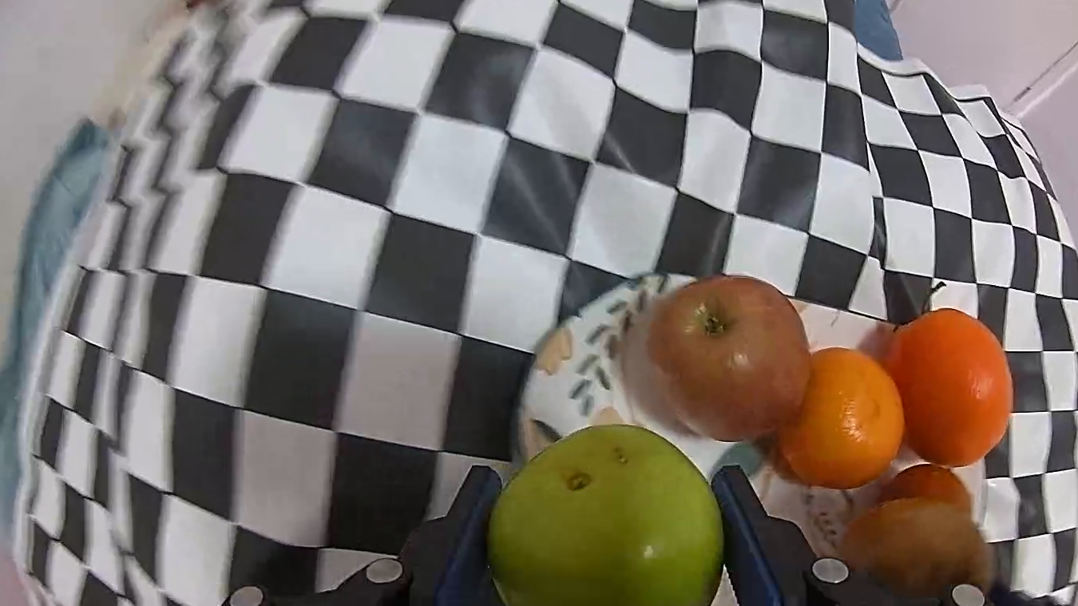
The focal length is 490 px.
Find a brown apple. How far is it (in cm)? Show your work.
Location: (726, 339)
Opposite edges: (707, 278), (755, 437)
Size in the image = sqrt((755 - 707)**2 + (437 - 278)**2) = 166 px
Physical size ~ 6.2 cm
Distance from the camera = focal length * physical size / size in the image = 490 * 6.2 / 166 = 18.3 cm
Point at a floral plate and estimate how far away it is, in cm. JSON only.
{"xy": [588, 375], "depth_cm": 19.6}
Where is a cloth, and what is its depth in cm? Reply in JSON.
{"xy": [380, 166], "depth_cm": 17.1}
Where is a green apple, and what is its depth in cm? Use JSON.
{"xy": [606, 534], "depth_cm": 9.2}
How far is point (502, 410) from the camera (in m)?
0.183
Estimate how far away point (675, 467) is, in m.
0.105
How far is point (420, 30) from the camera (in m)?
0.175
